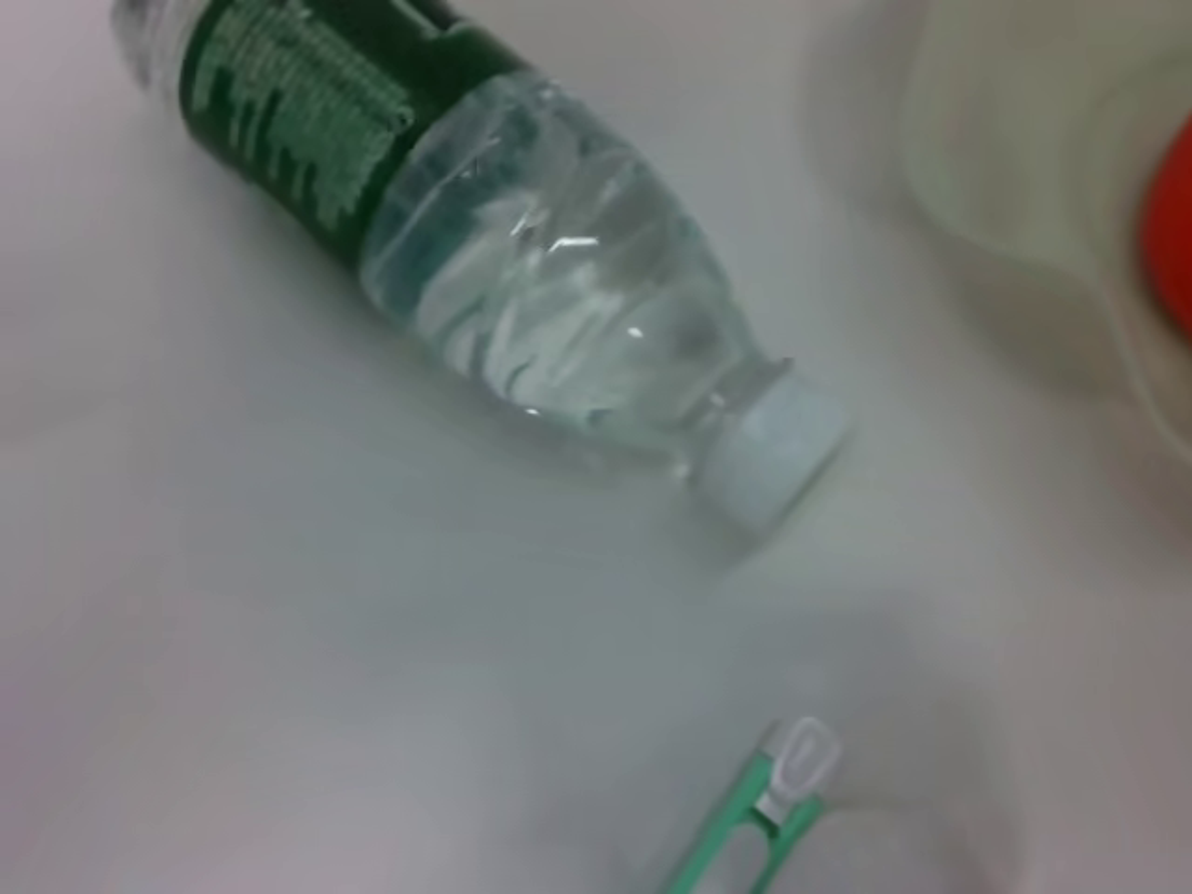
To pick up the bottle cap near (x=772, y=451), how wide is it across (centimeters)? 1.9 centimeters
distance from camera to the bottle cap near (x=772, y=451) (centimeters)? 21.1 centimeters
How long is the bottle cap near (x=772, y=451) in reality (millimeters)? 30 millimeters
